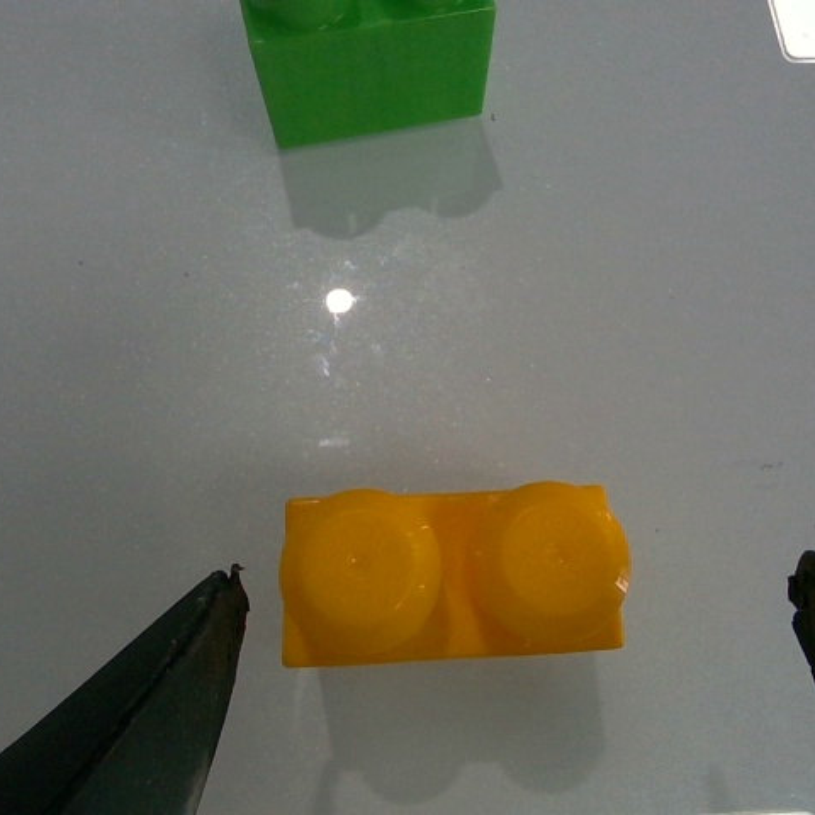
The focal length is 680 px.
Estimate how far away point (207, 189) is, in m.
0.207
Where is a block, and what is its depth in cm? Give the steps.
Location: (515, 573)
Edge pixels: (281, 580), (629, 567)
Size in the image = √((629 − 281)² + (580 − 567)²) = 348 px
Actual size ≈ 5.8 cm
Distance from the camera = focal length × actual size / size in the image = 680 × 5.8 / 348 = 11.3 cm
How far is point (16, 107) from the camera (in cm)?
21.4
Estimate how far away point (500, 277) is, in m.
0.202
